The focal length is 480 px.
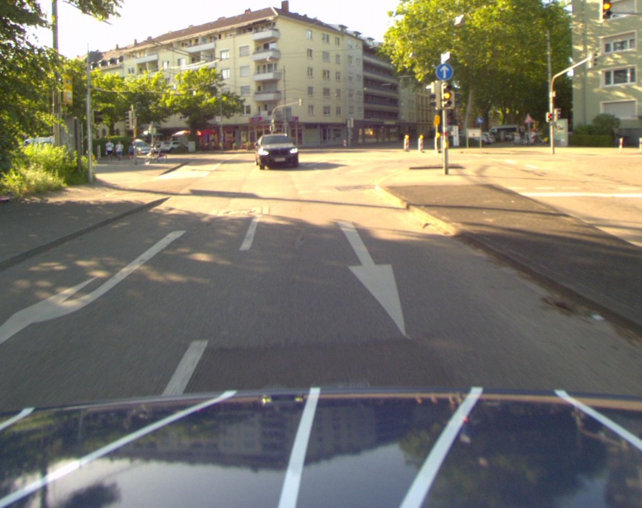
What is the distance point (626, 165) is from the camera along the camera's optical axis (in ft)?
50.2

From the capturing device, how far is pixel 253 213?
1090 centimetres

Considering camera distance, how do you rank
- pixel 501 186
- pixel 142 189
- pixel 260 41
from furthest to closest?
pixel 260 41, pixel 142 189, pixel 501 186

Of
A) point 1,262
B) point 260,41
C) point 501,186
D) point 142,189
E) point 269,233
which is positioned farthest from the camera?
point 260,41

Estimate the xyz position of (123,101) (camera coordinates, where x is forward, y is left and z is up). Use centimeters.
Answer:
(6532, 2852, 2162)

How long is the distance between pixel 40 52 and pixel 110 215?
675cm

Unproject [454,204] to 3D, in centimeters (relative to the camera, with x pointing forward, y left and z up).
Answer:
(815, -226, 85)

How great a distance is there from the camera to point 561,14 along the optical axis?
55008 mm

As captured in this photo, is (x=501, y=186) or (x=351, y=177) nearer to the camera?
(x=501, y=186)

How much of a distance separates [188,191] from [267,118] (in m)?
47.6

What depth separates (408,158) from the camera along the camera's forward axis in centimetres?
1952

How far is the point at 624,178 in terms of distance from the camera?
1215 cm

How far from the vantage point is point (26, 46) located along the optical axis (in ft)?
44.3

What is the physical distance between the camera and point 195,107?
54723 millimetres

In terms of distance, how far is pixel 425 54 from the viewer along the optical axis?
43.2 meters

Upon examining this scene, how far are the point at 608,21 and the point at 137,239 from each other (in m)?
46.1

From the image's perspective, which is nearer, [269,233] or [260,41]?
[269,233]

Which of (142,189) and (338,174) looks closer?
(338,174)

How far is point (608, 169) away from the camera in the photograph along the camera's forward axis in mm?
14177

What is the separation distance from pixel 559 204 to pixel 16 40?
1387 cm

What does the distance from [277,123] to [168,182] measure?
3933 centimetres

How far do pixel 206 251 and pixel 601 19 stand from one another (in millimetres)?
46465

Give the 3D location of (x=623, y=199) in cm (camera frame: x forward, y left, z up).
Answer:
(902, -567, 104)
